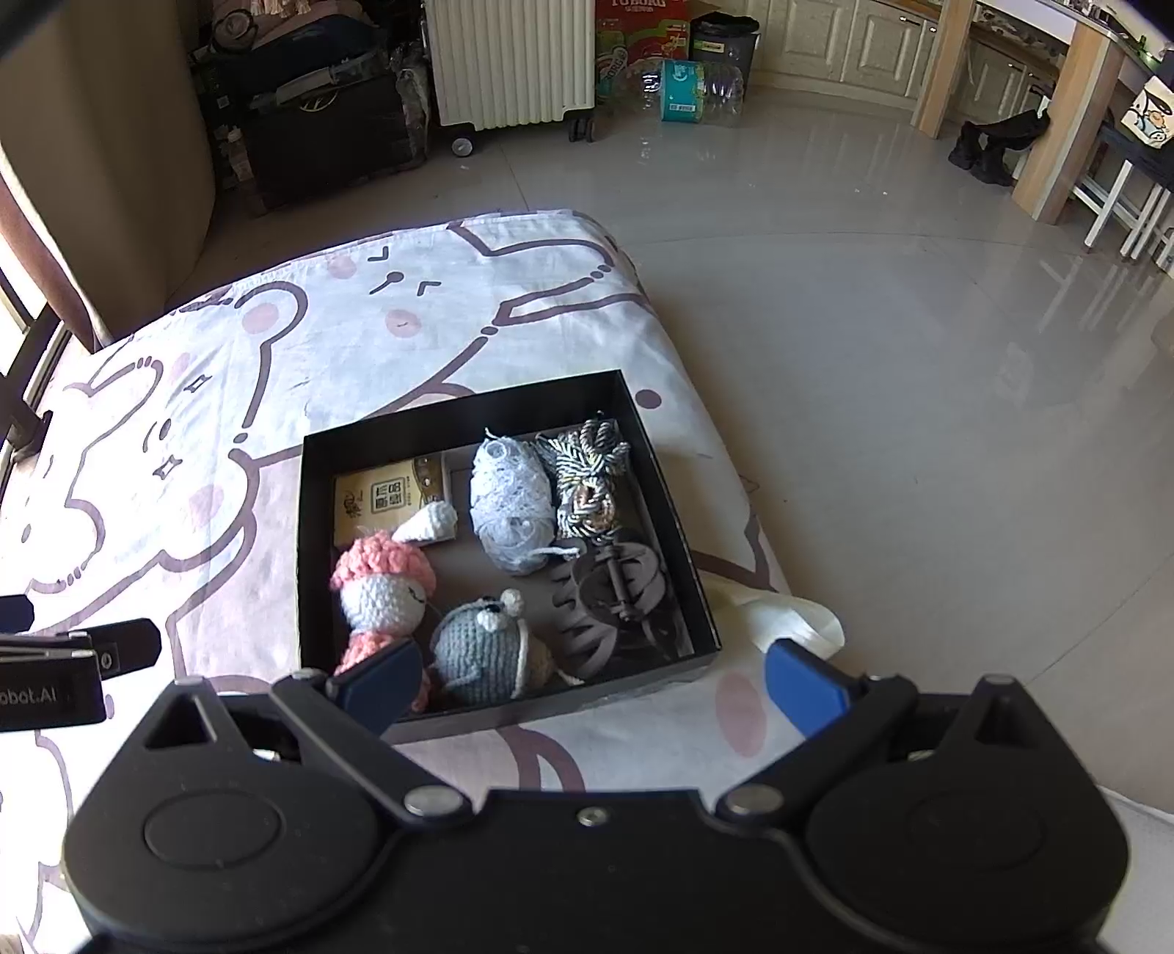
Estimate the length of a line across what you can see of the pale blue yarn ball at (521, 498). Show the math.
Actual span ≈ 4.9 cm
Opposite edges: (470, 514), (550, 490)
Span in the image = sqrt((550 - 470)^2 + (514 - 490)^2) = 84 px
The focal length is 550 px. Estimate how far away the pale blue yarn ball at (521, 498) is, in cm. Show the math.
Distance = focal length * actual span / span in the image = 550 * 4.9 / 84 = 32.1 cm
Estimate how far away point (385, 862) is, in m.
0.045
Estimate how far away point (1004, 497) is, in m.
0.565
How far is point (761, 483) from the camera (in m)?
0.568
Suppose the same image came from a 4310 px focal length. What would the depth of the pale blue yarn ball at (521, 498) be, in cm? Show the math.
Distance = focal length * actual span / span in the image = 4310 * 4.9 / 84 = 251.4 cm
